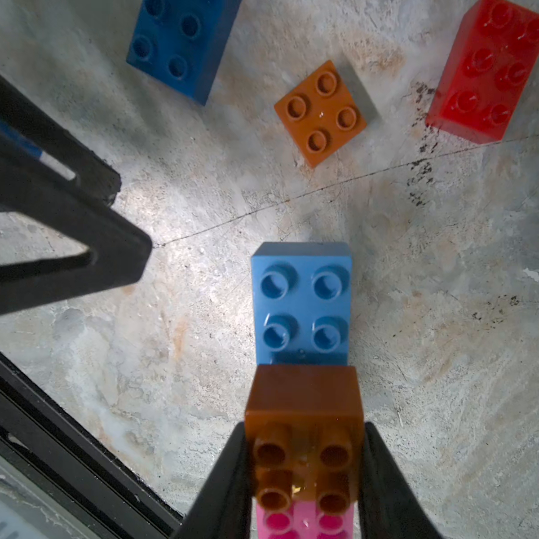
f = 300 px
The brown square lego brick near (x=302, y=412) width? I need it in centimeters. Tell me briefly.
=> 3.0 cm, roughly.
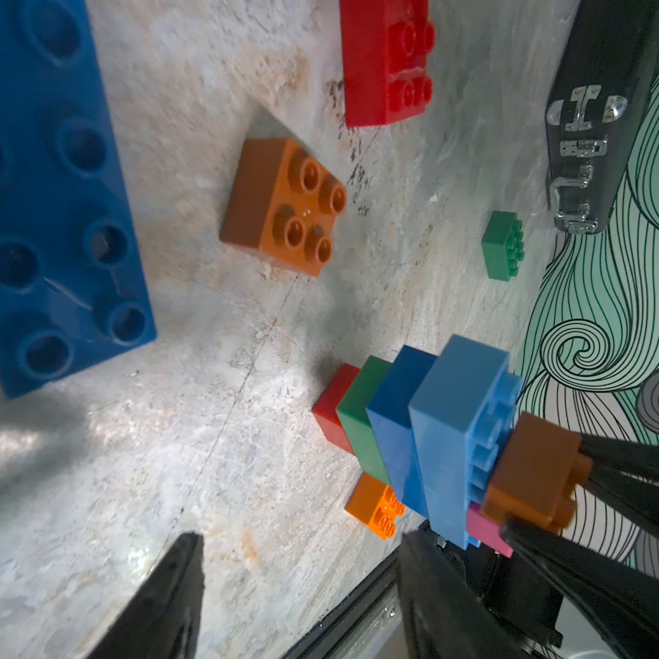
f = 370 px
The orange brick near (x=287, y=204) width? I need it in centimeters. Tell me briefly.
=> 3.6 cm, roughly.
